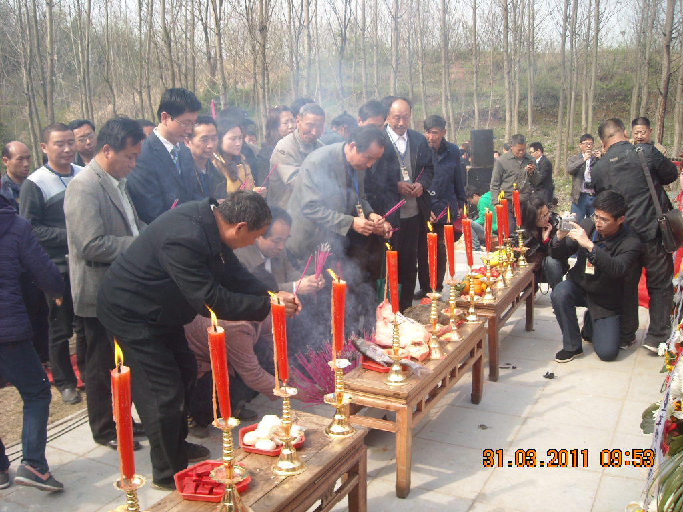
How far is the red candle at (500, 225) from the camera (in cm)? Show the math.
Opposite edges: (500, 204), (502, 245)
True span ~ 27.4 cm
Apparent span = sqrt((502 - 500)**2 + (245 - 204)**2) = 41 px
Focal length ~ 690 px
Distance from the camera = focal length * true span / apparent span = 690 * 27.4 / 41 = 461.1 cm
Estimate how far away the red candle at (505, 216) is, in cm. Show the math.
Opposite edges: (503, 199), (506, 237)
True span ~ 28.1 cm
Apparent span = sqrt((506 - 503)**2 + (237 - 199)**2) = 38 px
Distance from the camera = focal length * true span / apparent span = 690 * 28.1 / 38 = 510.2 cm
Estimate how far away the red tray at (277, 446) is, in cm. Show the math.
Opposite edges: (238, 435), (303, 445)
True span ~ 24.5 cm
Apparent span = sqrt((303 - 238)**2 + (445 - 435)**2) = 66 px
Distance from the camera = focal length * true span / apparent span = 690 * 24.5 / 66 = 256.1 cm
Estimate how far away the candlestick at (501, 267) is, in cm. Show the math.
Opposite edges: (503, 246), (501, 288)
True span ~ 29.1 cm
Apparent span = sqrt((503 - 501)**2 + (288 - 246)**2) = 42 px
Distance from the camera = focal length * true span / apparent span = 690 * 29.1 / 42 = 478.1 cm
